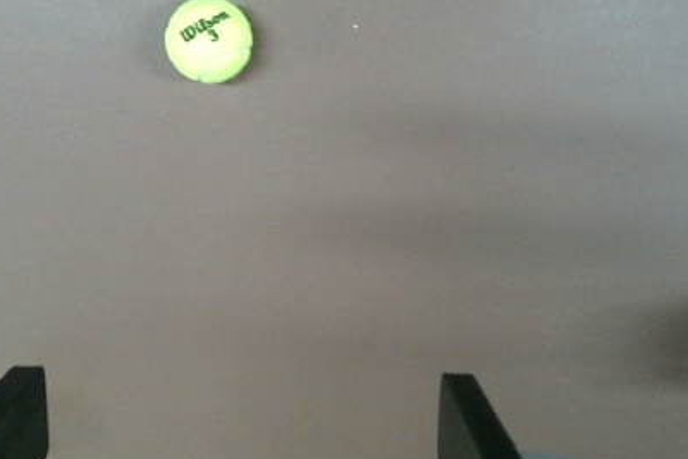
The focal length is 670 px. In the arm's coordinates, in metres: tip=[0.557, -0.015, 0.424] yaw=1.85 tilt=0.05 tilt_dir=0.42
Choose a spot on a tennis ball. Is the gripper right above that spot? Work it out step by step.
Tennis ball: pixel (208, 35)
Going straight down, the gripper lands at: (270, 162)
Error right in the picture ≈ -0.043 m
Error up in the picture ≈ 0.108 m
Picture right, in the arm's axes = (cos(yaw), sin(yaw)) = (cos(1.85), sin(1.85)) = (-0.276, 0.961)
Picture up, in the arm's axes = (-sin(yaw), cos(yaw)) = (-0.961, -0.276)
Move = error right · picture right + error up · picture up = -0.043 · (-0.276, 0.961) + 0.108 · (-0.961, -0.276) = (-0.092, -0.071) m
Target = tip + move = (0.557, -0.015) + (-0.092, -0.071) = (0.465, -0.086) m
Distance to move = √((-0.092)² + (-0.071)²) = 0.116 m
Lined up (within 0.02 m)? 0.116 ≥ 0.02, so no
